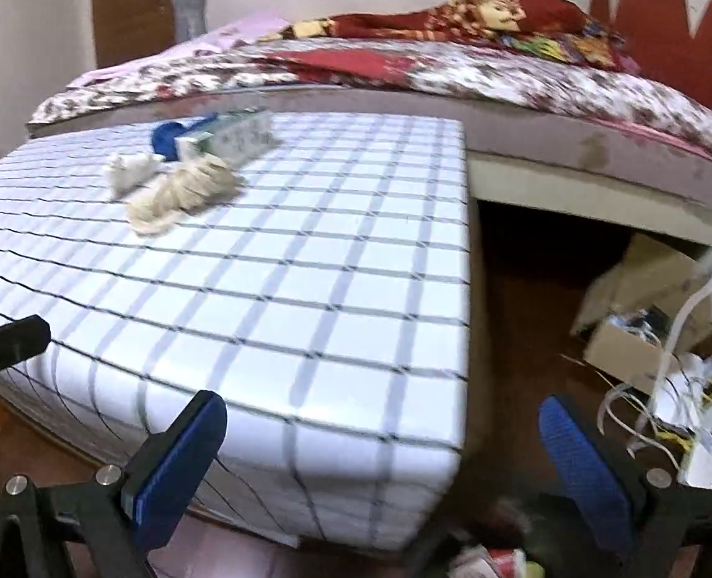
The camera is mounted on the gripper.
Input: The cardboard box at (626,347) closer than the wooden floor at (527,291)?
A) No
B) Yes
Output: B
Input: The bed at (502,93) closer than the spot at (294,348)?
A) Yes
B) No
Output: B
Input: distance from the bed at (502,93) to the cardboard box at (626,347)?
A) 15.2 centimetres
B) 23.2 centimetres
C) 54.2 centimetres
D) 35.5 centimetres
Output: C
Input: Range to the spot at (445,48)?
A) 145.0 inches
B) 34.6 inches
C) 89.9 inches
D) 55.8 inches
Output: B
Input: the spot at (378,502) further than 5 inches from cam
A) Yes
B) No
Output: A
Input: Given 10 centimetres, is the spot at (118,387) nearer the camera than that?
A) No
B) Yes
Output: A
